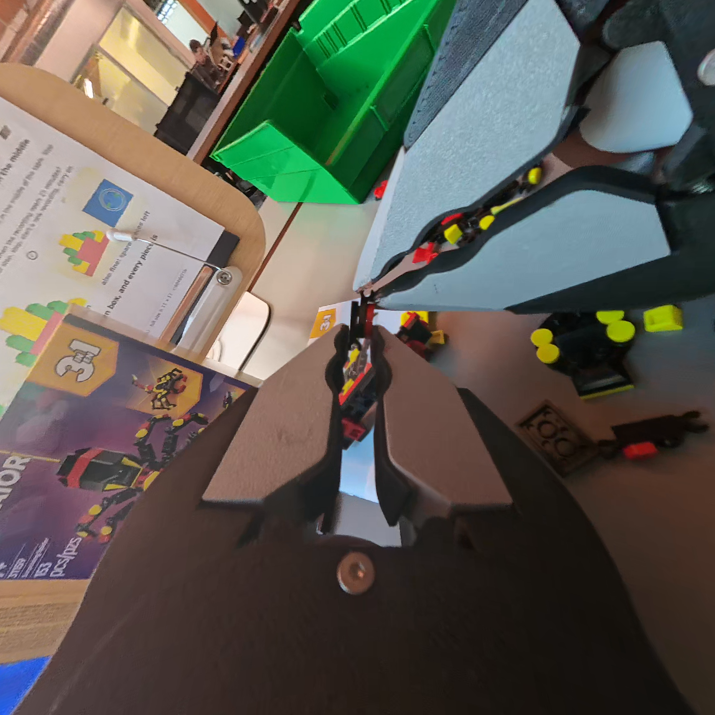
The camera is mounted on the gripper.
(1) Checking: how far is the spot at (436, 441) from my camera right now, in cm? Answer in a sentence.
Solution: The distance between the lens and the spot at (436, 441) is 7.7 centimetres.
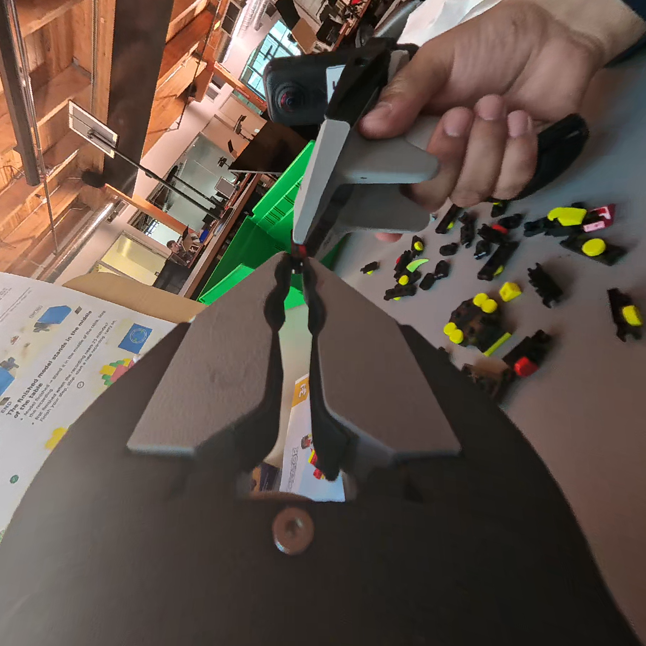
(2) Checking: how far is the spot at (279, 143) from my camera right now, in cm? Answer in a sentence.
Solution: The distance between the lens and the spot at (279, 143) is 82.5 centimetres.
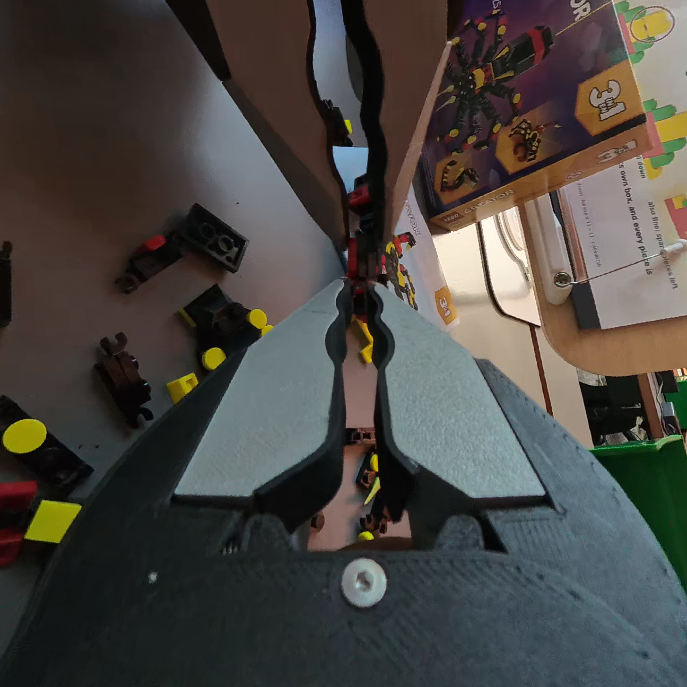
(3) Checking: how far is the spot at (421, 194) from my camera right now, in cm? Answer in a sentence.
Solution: The distance between the lens and the spot at (421, 194) is 28.7 centimetres.
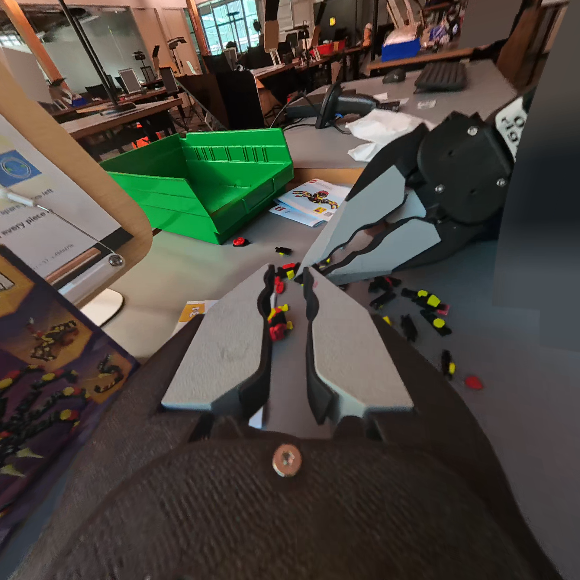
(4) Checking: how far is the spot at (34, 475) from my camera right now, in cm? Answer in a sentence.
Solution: The distance between the lens and the spot at (34, 475) is 15.6 centimetres.
